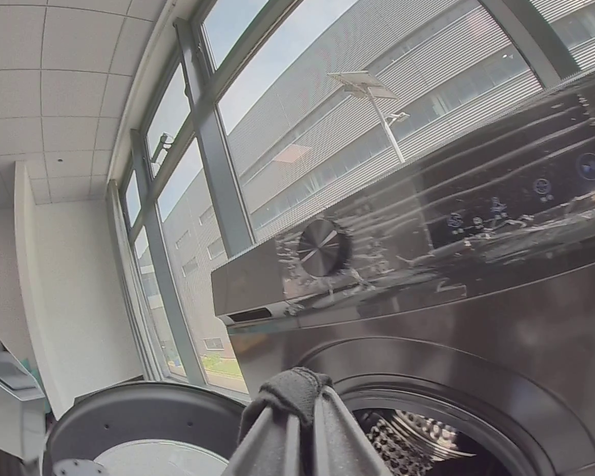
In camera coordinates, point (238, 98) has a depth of 1.47 meters.
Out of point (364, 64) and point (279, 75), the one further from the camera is point (279, 75).
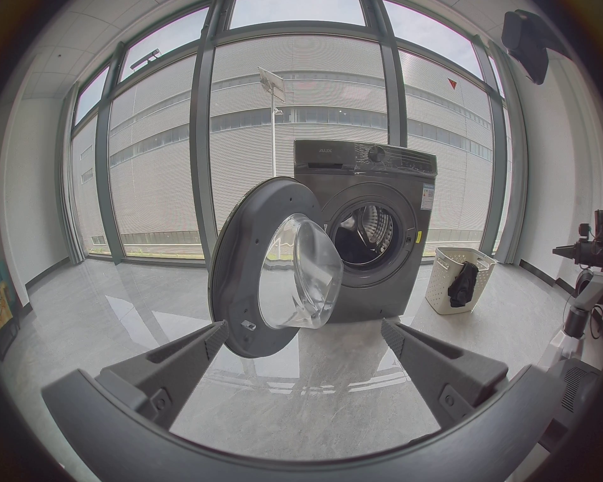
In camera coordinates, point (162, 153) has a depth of 1.07 meters.
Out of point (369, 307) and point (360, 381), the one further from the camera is point (369, 307).
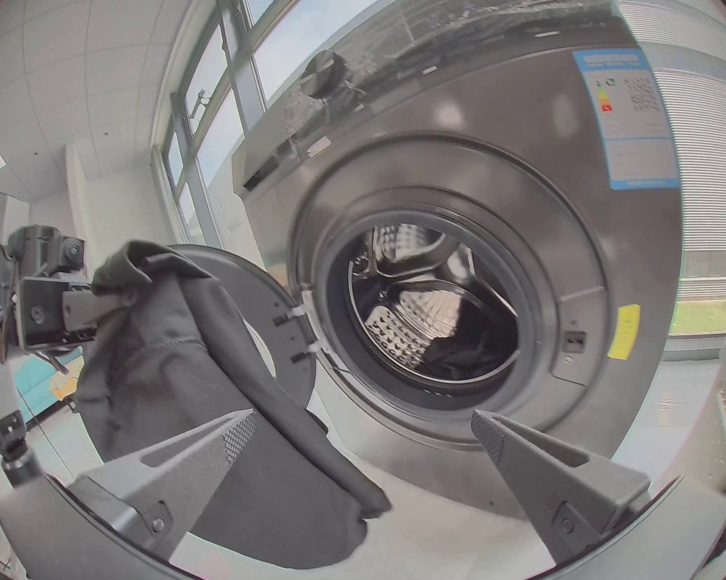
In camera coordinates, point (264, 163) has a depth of 0.31 meters.
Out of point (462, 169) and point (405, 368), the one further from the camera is point (405, 368).
